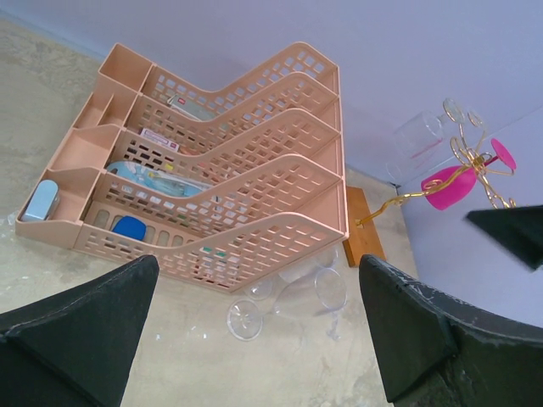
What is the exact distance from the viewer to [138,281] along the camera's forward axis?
12.6cm

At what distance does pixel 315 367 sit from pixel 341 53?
0.60 m

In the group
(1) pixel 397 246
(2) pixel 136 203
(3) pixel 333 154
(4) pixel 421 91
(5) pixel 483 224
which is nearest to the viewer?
(5) pixel 483 224

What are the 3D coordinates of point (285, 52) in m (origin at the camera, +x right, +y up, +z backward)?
(0.016, 0.249, -0.533)

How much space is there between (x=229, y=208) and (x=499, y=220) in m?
0.33

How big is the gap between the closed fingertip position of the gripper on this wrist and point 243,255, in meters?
0.28

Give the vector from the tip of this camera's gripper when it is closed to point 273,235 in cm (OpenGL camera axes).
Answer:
(0.6, -0.8, -22.7)

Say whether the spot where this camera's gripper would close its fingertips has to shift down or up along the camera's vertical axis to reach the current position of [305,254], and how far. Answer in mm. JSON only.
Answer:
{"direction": "down", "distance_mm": 35}

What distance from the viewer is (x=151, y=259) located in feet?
0.46

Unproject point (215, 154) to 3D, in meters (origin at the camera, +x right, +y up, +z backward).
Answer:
(-0.092, 0.079, -0.508)

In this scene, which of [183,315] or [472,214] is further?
[183,315]

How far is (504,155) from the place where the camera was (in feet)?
2.13

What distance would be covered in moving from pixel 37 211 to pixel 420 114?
0.80 m

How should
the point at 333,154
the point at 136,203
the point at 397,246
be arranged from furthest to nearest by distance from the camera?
the point at 397,246, the point at 136,203, the point at 333,154

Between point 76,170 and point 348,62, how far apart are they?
0.54 meters

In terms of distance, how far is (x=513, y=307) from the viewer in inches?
29.25

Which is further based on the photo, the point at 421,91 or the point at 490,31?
the point at 421,91

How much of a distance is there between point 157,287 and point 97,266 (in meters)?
0.09

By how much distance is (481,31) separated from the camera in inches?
24.78

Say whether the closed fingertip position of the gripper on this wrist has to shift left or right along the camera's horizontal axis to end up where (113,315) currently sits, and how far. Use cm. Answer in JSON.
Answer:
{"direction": "left", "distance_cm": 4.4}

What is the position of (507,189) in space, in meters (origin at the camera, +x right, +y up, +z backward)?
(0.584, 0.043, -0.821)

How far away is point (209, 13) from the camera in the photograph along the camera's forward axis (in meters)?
0.58

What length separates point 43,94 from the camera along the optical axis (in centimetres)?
52.2

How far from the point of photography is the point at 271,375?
53.9cm

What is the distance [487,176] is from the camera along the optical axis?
0.87m

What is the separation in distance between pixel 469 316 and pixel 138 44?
0.71 meters

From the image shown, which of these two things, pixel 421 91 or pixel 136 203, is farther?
pixel 421 91
